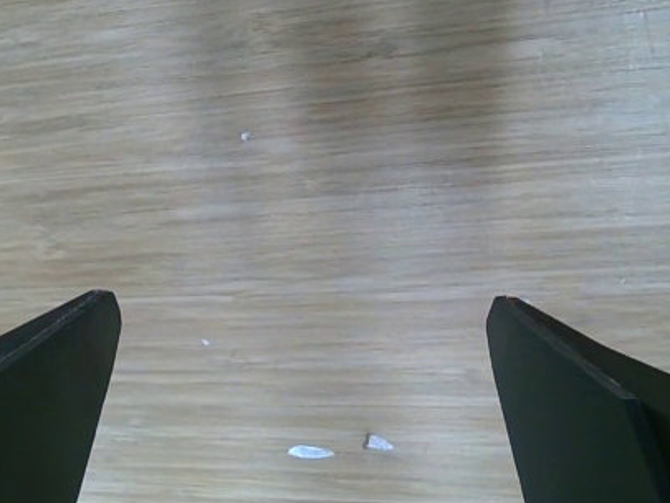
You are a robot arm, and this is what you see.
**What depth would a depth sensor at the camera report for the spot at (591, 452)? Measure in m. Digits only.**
0.098

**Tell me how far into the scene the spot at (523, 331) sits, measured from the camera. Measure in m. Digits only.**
0.128

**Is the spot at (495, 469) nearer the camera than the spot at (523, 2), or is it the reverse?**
spot at (523, 2)

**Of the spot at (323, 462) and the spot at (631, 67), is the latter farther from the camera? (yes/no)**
No

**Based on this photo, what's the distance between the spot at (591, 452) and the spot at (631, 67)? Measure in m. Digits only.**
0.115

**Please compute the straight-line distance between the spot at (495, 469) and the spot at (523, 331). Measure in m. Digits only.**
0.135

